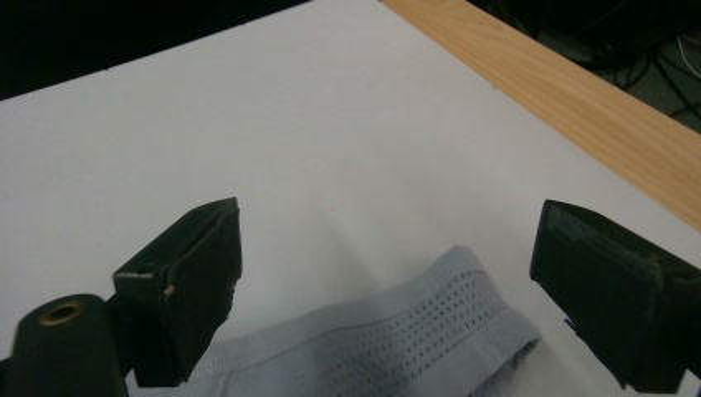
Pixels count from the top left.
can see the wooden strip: YES
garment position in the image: [414, 331]
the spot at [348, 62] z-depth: 0.288 metres
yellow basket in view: NO
